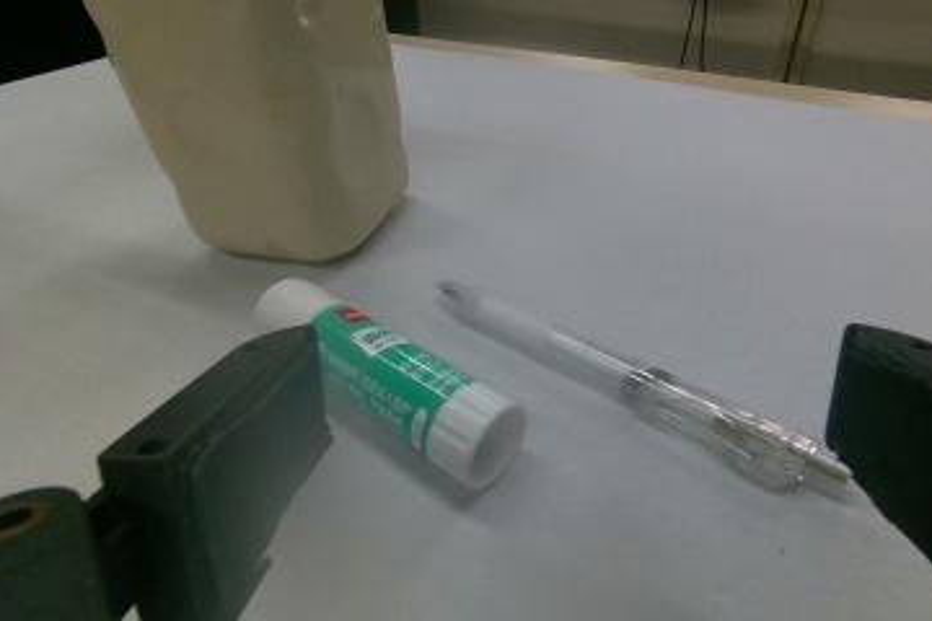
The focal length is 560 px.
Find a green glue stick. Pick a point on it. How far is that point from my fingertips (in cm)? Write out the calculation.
Where the fingertips would meet: pixel (569, 342), depth ≈ 11.2 cm
Green glue stick: pixel (436, 407), depth ≈ 14.3 cm
Forward = object depth - fingertip depth = 14.3 - 11.2 = 3.1 cm
Right of the fingertips ≈ -3.1 cm
Down from the fingertips ≈ 1.8 cm
Total distance = √(forward² + right² + down²) = √(3.1² + (-3.1)² + 1.8²) = 4.7 cm
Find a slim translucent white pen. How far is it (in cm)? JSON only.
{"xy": [777, 456], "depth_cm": 15.0}
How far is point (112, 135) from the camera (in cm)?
35.9
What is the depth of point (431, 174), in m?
0.300
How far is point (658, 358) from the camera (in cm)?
18.8
